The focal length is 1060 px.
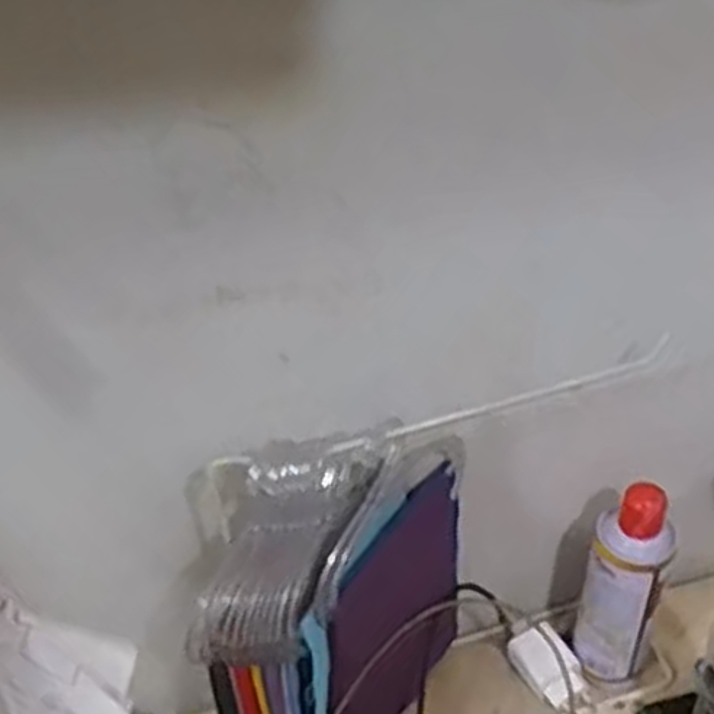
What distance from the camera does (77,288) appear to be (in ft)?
2.040

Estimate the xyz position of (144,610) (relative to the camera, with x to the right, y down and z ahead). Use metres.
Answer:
(-0.151, 0.183, 0.798)

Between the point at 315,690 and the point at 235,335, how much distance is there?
0.798ft

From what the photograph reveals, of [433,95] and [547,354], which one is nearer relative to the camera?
[433,95]

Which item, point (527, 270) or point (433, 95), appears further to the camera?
point (527, 270)

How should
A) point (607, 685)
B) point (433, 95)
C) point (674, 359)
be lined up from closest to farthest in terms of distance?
1. point (433, 95)
2. point (674, 359)
3. point (607, 685)

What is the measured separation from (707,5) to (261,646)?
46.5 cm

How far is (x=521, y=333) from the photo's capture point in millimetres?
688

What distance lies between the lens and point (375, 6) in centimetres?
55.2

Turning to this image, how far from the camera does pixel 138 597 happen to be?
782 mm

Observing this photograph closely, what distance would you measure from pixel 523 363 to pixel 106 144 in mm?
295

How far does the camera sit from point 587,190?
632 mm

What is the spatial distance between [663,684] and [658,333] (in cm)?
31.9

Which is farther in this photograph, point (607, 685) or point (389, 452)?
point (607, 685)

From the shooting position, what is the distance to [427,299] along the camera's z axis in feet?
2.217

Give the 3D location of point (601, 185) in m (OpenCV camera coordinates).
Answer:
(0.148, -0.105, 0.632)

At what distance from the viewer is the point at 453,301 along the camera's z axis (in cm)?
67.8

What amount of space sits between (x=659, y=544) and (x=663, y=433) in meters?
0.093

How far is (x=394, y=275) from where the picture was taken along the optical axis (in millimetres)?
662

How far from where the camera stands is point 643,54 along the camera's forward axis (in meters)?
0.585

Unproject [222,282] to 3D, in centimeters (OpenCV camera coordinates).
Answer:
(-7.7, -4.4, 64.6)

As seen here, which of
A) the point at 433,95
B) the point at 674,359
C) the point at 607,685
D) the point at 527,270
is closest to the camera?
the point at 433,95

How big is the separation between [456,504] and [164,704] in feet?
0.936
